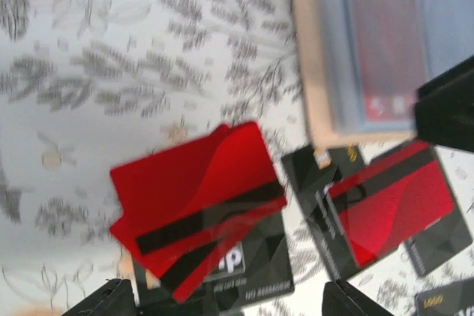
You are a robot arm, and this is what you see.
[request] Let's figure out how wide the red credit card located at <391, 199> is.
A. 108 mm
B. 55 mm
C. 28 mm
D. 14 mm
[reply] B.
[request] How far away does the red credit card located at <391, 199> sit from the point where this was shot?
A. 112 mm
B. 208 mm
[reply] B.
